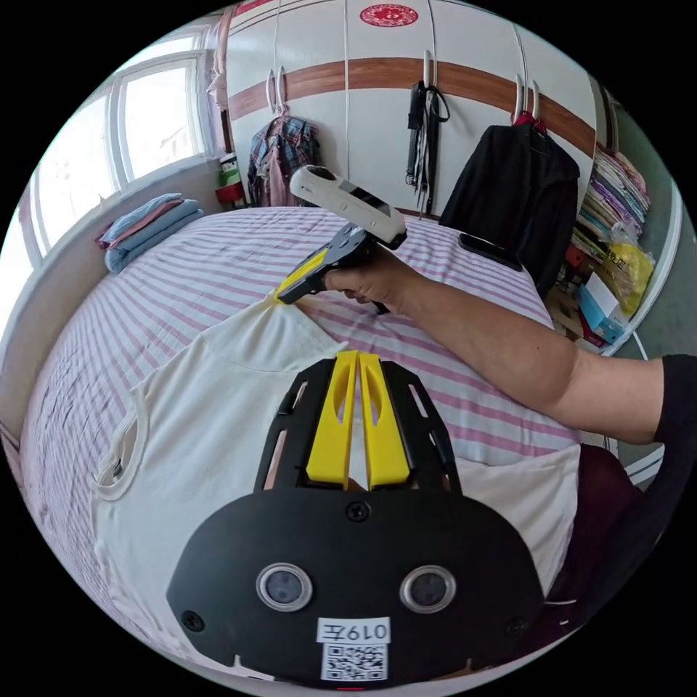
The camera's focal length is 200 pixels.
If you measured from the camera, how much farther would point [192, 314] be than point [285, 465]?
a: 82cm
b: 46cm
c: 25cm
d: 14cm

c

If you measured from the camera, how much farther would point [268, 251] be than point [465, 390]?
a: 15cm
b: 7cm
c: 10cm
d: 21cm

d

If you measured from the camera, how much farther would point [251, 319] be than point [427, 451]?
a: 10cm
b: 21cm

b

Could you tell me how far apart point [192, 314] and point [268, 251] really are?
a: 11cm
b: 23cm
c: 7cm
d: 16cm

b

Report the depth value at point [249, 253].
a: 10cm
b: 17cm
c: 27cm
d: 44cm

d

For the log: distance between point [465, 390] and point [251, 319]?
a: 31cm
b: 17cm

a

